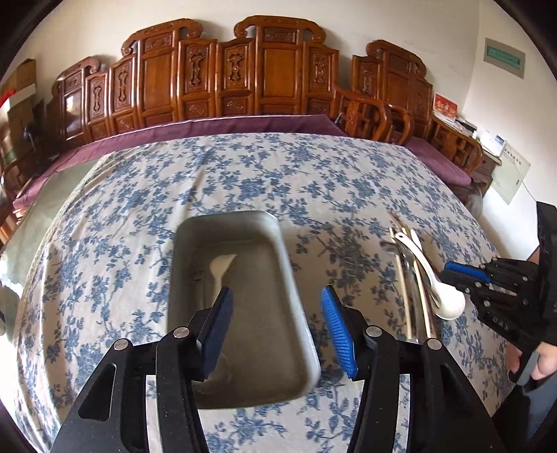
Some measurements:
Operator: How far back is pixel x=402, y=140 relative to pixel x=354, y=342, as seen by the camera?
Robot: 25.6 inches.
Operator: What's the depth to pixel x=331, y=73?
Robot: 37.8 inches.
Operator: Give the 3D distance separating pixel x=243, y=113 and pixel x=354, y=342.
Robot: 49.1 inches.
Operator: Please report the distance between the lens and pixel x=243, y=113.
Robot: 41.4 inches.
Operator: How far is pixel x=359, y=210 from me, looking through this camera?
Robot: 14.4 inches.
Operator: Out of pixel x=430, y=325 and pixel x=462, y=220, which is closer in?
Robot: Pixel x=430, y=325.
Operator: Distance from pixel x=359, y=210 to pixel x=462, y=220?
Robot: 12.6 inches.
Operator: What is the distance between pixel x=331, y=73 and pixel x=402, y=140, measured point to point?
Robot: 25.3 inches.
